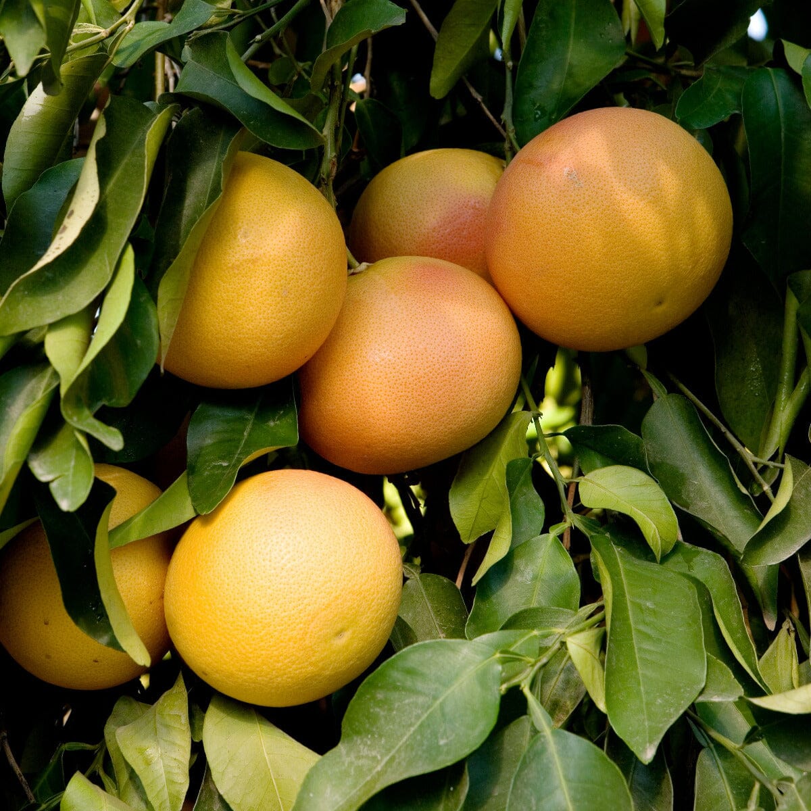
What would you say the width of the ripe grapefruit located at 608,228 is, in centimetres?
Looks like 11.3 cm.
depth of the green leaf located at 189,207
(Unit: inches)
23.4 in or so.
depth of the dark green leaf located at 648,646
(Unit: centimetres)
The depth is 57.8 cm.
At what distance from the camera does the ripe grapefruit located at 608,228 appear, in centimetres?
That's 62.3 cm.
